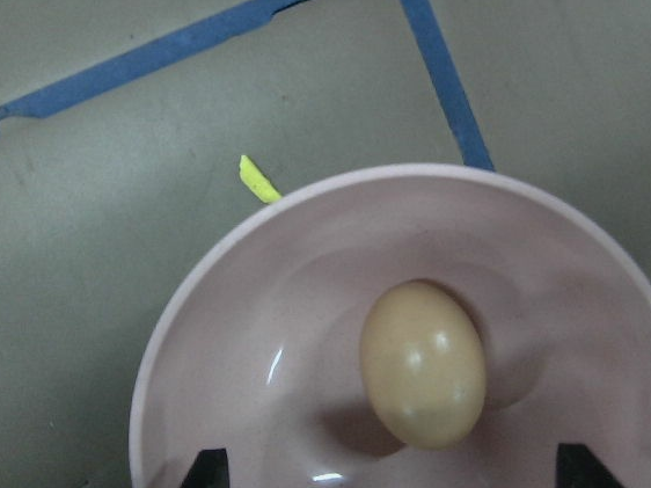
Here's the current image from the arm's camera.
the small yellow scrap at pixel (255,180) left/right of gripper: Left.
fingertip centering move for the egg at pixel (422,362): Right: 12mm and up: 25mm.
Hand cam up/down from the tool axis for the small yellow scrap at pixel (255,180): Up.
